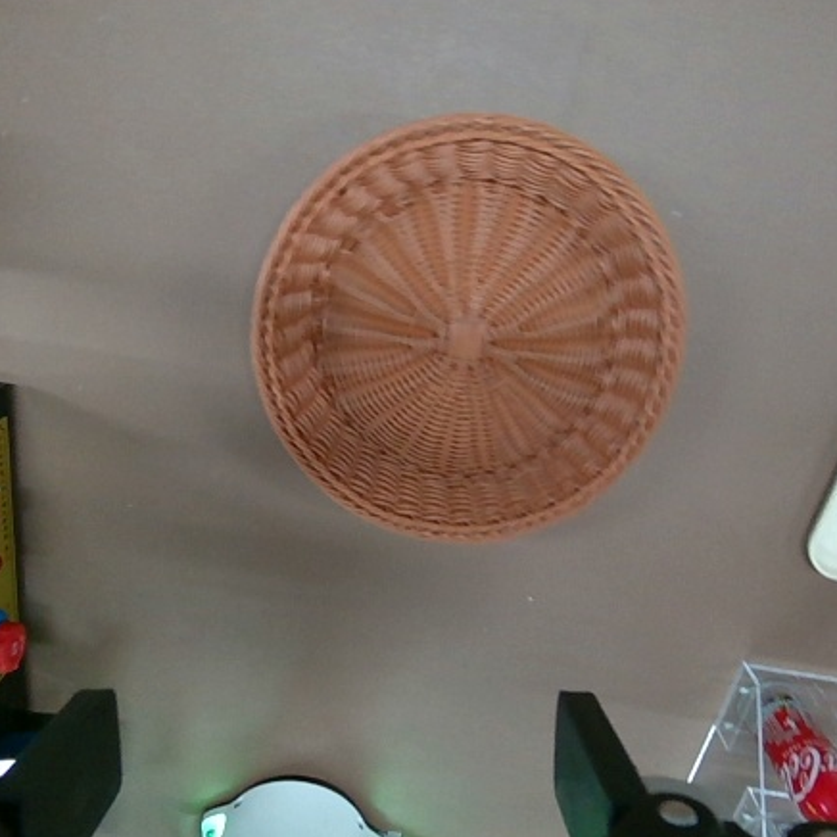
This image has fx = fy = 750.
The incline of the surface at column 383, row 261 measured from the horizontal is 1°.
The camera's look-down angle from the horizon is 71°.
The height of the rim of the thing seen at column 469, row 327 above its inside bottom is 4.5 cm.
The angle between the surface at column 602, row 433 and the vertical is 40°.
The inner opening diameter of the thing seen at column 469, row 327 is 27.4 cm.
